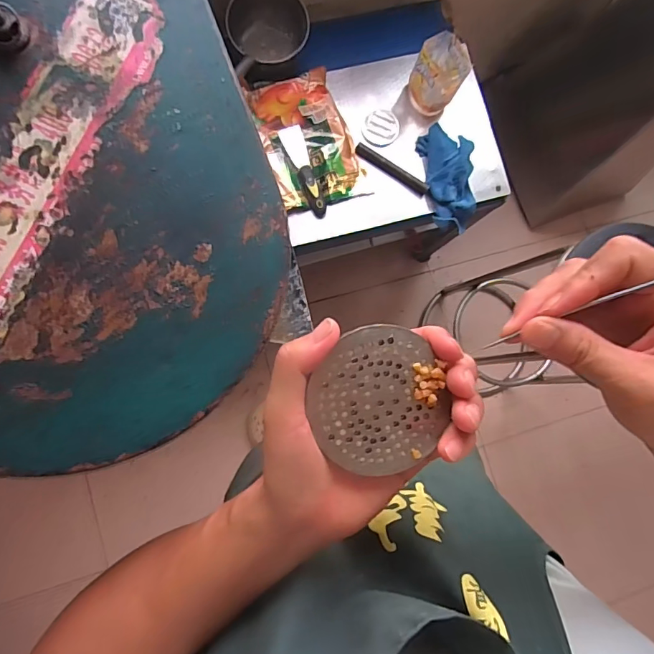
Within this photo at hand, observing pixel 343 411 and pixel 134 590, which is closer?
pixel 343 411

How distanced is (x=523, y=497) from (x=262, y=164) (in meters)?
1.587

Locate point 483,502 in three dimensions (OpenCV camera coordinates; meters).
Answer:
(0.133, 0.149, 0.393)

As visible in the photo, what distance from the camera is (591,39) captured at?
124.1 cm

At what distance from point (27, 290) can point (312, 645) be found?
266 mm

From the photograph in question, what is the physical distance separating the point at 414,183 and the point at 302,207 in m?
0.253

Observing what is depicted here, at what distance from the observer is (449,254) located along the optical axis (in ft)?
4.985

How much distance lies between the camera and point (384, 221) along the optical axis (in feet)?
3.304

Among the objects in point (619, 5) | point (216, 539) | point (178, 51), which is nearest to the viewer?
point (216, 539)

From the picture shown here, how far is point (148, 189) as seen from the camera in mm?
309

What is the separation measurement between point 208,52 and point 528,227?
140.3cm

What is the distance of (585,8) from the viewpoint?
1.214m

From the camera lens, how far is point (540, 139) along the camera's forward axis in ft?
4.887

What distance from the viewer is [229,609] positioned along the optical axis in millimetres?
290

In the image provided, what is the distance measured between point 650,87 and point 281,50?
0.932 m

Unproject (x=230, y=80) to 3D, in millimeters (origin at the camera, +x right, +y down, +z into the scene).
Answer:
(-68, -173, 324)

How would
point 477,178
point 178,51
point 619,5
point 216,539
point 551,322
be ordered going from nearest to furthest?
point 551,322 < point 216,539 < point 178,51 < point 477,178 < point 619,5

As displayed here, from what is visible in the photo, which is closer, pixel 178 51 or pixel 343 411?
pixel 343 411

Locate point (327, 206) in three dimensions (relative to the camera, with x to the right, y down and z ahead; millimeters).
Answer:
(1, -258, 992)

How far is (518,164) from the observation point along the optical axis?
1.583m

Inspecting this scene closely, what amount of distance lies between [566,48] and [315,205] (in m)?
0.925

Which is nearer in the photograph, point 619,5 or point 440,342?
point 440,342

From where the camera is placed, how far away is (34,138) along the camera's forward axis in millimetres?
298
